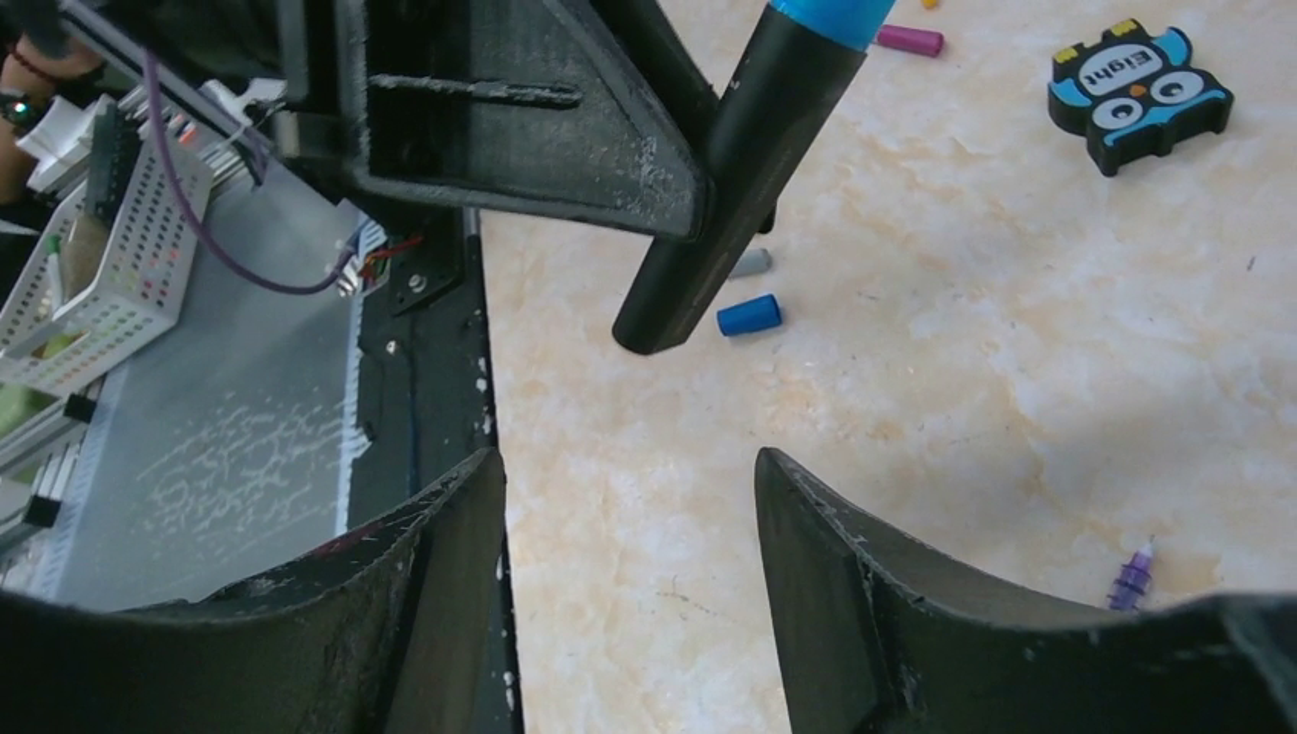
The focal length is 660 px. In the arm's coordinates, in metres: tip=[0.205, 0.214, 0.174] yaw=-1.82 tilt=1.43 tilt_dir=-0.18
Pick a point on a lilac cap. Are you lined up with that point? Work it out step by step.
Lilac cap: at (907, 38)
Spot straight below the gripper: (815, 604)
Gap right in the image ≈ 0.100 m
Gap up in the image ≈ 0.301 m
Image right, in the arm's axes = (cos(yaw), sin(yaw)) = (cos(-1.82), sin(-1.82)) = (-0.247, -0.969)
Image up, in the arm's axes = (-sin(yaw), cos(yaw)) = (0.969, -0.247)
Move = gap right * image right + gap up * image up = 0.100 * (-0.247, -0.969) + 0.301 * (0.969, -0.247) = (0.267, -0.171) m
New position = tip + move = (0.205, 0.214) + (0.267, -0.171) = (0.472, 0.043) m
Distance to move = sqrt(0.267^2 + (-0.171)^2) = 0.317 m
Lined up (within 0.02 m)? 0.317 >= 0.02, so no
